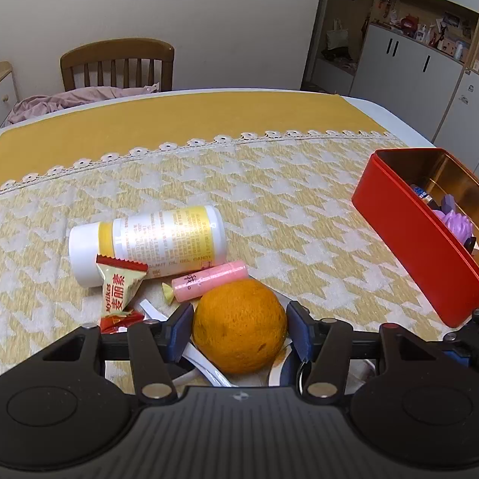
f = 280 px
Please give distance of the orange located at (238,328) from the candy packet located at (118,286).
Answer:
8.5 centimetres
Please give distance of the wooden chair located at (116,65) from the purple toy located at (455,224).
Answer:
109.6 centimetres
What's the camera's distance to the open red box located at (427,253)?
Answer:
21.1 centimetres
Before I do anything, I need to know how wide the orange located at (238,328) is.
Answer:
4.9 centimetres
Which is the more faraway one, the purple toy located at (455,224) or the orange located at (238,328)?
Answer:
the purple toy
